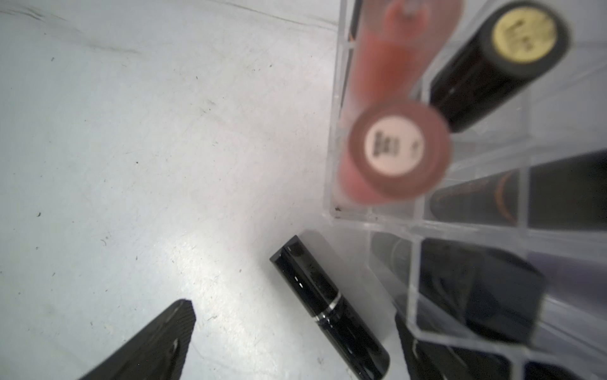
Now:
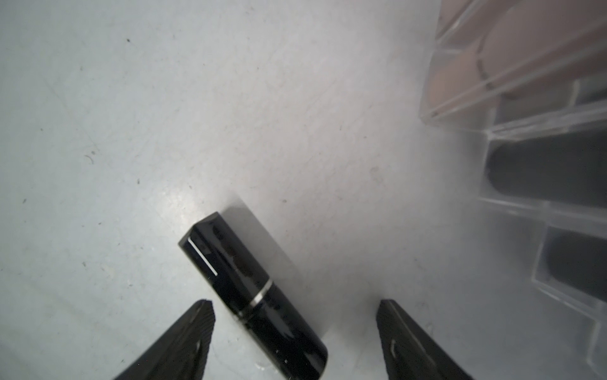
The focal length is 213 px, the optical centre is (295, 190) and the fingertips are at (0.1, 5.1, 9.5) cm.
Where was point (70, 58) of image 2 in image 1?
[98, 174]
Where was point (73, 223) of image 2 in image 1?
[87, 290]
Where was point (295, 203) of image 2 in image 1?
[246, 272]
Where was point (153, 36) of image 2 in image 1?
[153, 160]
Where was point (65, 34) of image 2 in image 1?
[97, 159]
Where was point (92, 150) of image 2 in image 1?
[106, 236]
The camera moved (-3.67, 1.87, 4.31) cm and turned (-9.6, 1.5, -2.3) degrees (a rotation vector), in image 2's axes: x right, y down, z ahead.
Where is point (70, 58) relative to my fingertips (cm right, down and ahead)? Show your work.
Match in image 1: (98, 174)
Lens distortion: small, but non-square pixels can throw off triangulation
Estimated depth ~ 10.5 cm
Right of the camera ~ -11.1 cm
Down from the camera ~ -6.1 cm
Offset = (right, down, depth) - fingertips = (-11.1, -6.1, 10.5) - (0.1, 5.1, 9.5) = (-11.2, -11.2, 1.0) cm
Between the fingers? no
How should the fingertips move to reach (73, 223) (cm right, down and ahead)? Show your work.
Match in image 1: (87, 290)
Lens distortion: small, but non-square pixels can throw off triangulation
Estimated depth ~ 11.2 cm
Right of the camera = (x - centre x) * depth / focal length = (73 - 295) * 11.2 / 213 = -11.7 cm
Down from the camera = (y - centre y) * depth / focal length = (223 - 190) * 11.2 / 213 = 1.7 cm
Offset = (right, down, depth) - fingertips = (-11.7, 1.7, 11.2) - (0.1, 5.1, 9.5) = (-11.8, -3.4, 1.7) cm
Between the fingers? no
